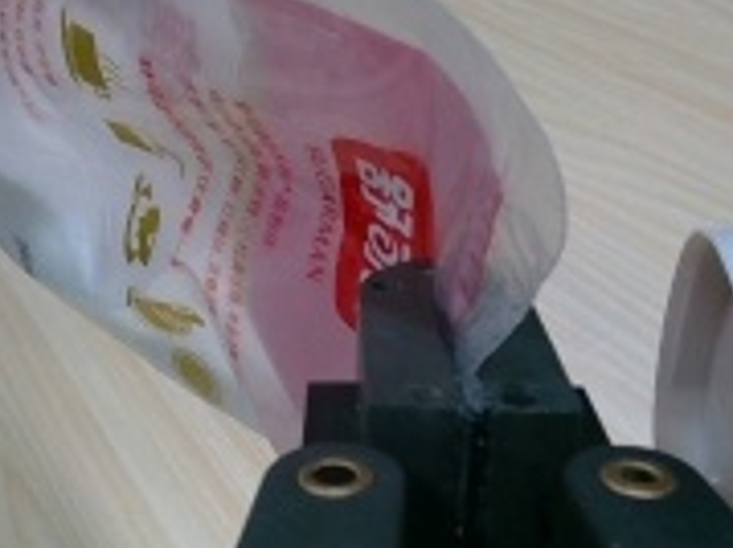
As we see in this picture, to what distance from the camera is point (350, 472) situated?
0.07 m

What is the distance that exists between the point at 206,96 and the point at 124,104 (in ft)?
0.08

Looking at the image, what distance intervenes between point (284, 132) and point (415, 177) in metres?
0.03

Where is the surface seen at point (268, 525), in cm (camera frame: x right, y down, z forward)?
(-0.7, 1.9, 6.6)

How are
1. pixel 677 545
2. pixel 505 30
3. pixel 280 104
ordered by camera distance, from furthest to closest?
pixel 505 30
pixel 280 104
pixel 677 545

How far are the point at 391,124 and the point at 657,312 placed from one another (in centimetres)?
25.5

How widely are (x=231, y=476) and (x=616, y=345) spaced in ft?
0.50

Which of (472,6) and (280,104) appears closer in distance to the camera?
(280,104)

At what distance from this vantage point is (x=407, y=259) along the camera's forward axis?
0.12 metres

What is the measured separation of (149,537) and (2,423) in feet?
0.32

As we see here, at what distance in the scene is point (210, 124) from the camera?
151mm

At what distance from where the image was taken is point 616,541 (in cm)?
6.5

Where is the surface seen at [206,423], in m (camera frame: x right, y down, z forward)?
(-0.063, 0.059, 0.350)

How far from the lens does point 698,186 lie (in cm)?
38.9

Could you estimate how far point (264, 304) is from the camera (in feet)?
0.53

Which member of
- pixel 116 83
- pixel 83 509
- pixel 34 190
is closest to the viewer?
pixel 116 83

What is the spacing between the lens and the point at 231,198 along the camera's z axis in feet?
0.52

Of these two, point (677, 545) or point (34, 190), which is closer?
point (677, 545)

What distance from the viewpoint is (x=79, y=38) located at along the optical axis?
0.16 m

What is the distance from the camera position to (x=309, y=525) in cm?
6.6

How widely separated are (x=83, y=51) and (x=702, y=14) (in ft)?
1.32

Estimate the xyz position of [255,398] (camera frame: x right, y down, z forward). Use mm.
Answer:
(-21, 24, 170)

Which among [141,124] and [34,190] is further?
[34,190]
